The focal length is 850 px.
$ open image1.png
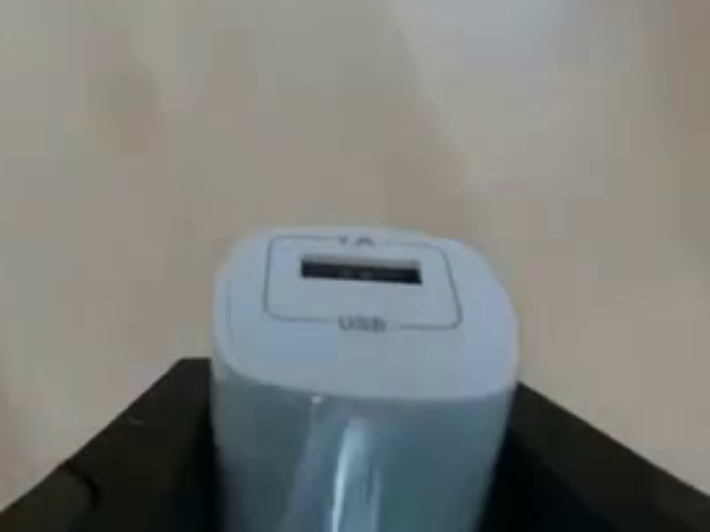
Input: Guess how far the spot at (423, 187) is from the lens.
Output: Maybe 15.7 cm.
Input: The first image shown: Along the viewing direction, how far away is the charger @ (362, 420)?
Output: Looks like 7.6 cm.
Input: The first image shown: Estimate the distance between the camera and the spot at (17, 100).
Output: Approximately 14.9 cm.
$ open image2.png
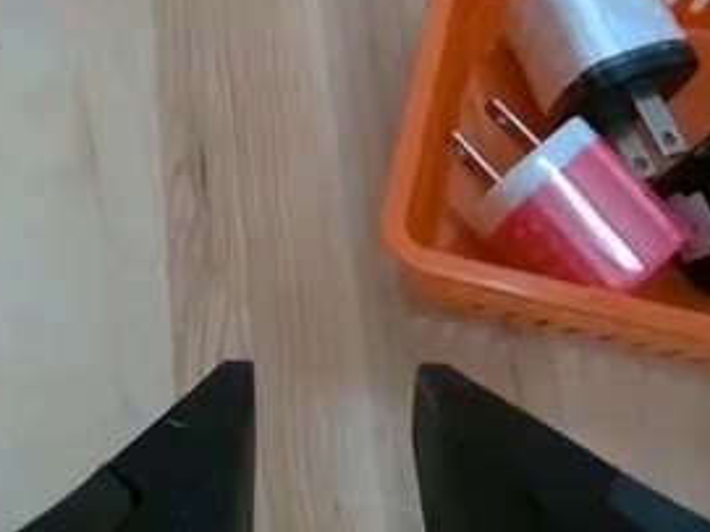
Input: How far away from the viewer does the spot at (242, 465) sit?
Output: Its depth is about 8.7 cm.
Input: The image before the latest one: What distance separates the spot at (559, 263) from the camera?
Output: Estimated at 16.1 cm.
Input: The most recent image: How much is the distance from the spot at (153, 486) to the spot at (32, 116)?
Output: I'd say 15.9 cm.
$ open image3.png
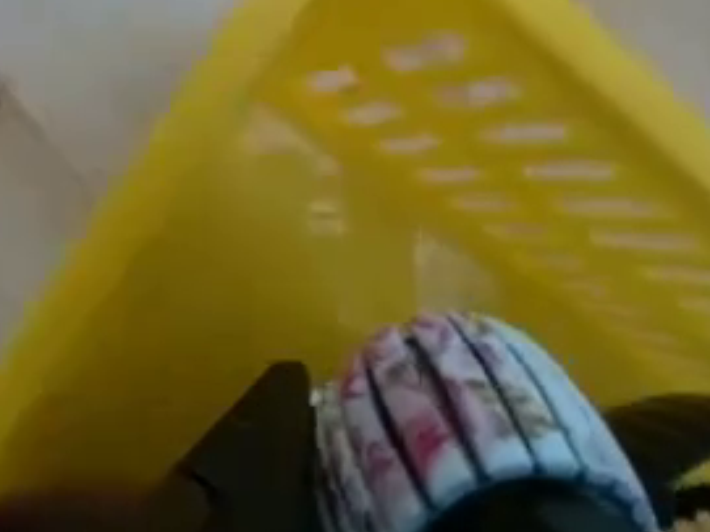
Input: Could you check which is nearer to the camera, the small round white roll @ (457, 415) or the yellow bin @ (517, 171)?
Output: The small round white roll.
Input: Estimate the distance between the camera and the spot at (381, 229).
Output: 13.4 cm.
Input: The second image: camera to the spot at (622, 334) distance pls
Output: Roughly 17.1 cm.
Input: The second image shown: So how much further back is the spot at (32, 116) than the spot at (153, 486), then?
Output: The gap is 13.4 cm.
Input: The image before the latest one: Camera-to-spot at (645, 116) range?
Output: 19.4 cm from the camera.
